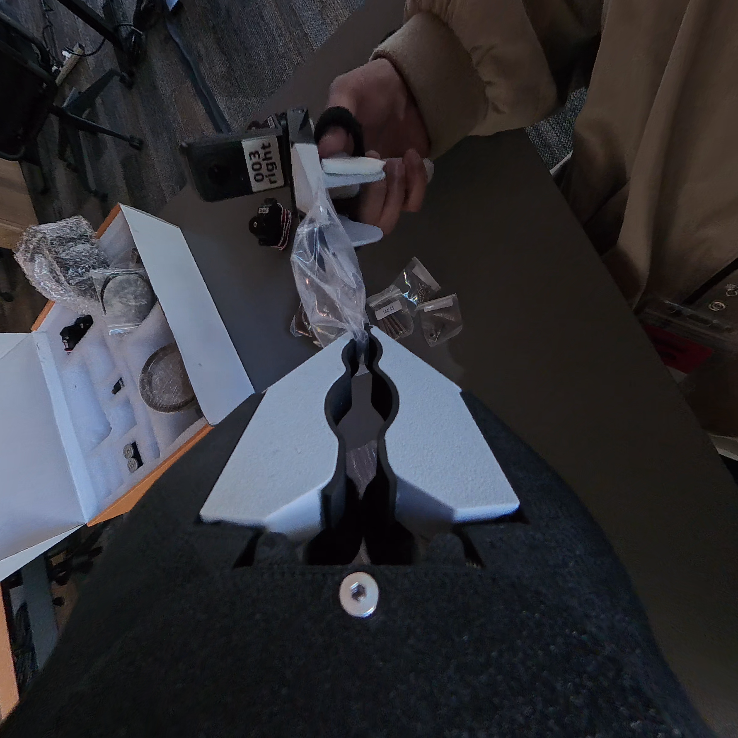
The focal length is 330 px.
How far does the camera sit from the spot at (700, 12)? I'd say 6.4 inches.
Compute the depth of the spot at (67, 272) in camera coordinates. Its depth is about 16.0 inches.
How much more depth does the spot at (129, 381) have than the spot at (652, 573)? The spot at (129, 381) is 7.0 inches farther back.
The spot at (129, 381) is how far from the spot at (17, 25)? Best guess: 83.4 inches.
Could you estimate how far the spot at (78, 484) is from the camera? Roughly 18.6 inches.
